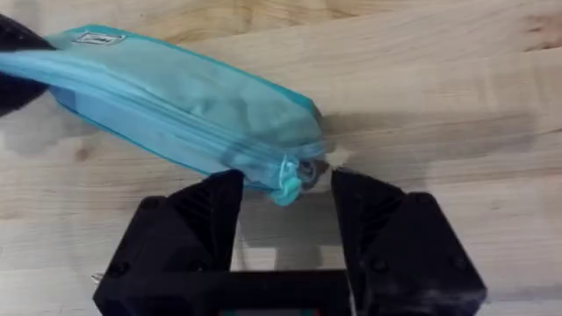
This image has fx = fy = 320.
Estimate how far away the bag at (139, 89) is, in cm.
19.6
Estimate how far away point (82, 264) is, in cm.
28.0
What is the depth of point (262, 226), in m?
0.26
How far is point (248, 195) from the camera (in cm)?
26.1
